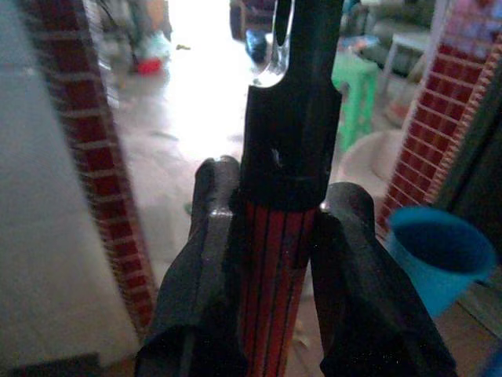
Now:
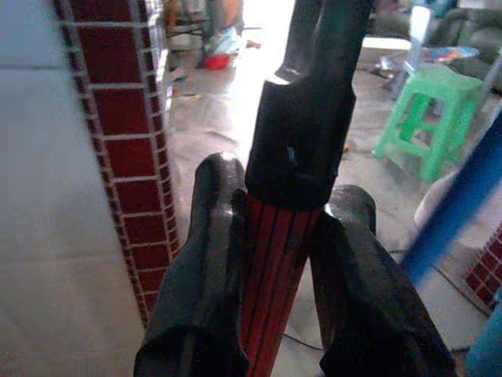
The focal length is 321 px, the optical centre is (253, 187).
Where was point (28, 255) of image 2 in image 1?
[14, 224]
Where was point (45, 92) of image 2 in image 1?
[23, 91]
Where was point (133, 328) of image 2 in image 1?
[106, 282]
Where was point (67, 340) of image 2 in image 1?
[50, 301]
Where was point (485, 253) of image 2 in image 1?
[387, 197]
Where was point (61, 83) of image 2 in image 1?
[35, 84]
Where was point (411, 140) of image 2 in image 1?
hidden
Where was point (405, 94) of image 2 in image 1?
hidden
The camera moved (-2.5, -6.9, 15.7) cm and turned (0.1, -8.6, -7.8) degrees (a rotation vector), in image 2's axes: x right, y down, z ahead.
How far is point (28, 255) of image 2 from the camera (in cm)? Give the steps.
Same point in image 1: (14, 224)
Lens distortion: small
Corrected for the turn = (14, 224) rotated by (-0.1, 8.6, 7.8) degrees = (79, 194)
Parallax in y = 194 - 255 = -61 px
Pixels from centre = 194 - 187 = 7 px
Depth = (focal length * move down - pixels from centre * move ahead) / parallax = (321 * (-6.9) - 7 * 15.7) / (-61) = (-2214.9 - 109.9) / (-61) = -2324.8 / (-61) = 38.1 cm
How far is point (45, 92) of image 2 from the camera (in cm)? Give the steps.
Same point in image 1: (23, 91)
Lens distortion: small
Corrected for the turn = (23, 91) rotated by (-0.1, 8.6, 7.8) degrees = (103, 75)
Parallax in x = 103 - 45 = 58 px
Pixels from centre = 103 - 253 = -150 px
Depth = (focal length * move right - pixels from centre * move ahead) / parallax = (321 * (-2.5) - (-150) * 15.7) / 58 = (-802.5 - (-2355)) / 58 = 1552.5 / 58 = 26.8 cm
